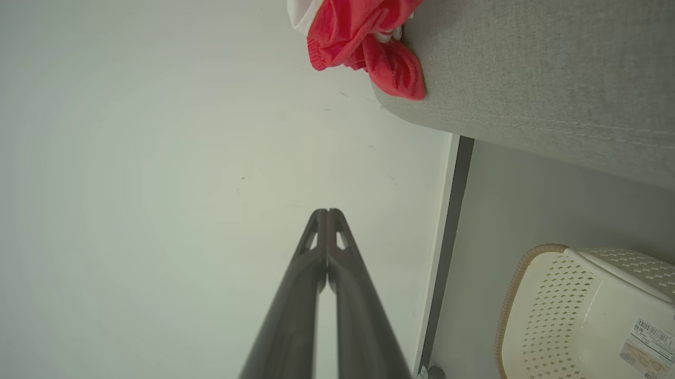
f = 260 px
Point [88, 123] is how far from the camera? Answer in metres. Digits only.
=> 0.517
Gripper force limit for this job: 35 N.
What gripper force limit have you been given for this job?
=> 35 N
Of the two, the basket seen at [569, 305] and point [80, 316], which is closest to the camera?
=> basket seen at [569, 305]
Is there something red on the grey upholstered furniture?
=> Yes, there is.
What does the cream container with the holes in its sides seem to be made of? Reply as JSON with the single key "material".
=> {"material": "plastic"}
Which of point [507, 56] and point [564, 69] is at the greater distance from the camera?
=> point [507, 56]
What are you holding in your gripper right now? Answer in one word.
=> Nothing
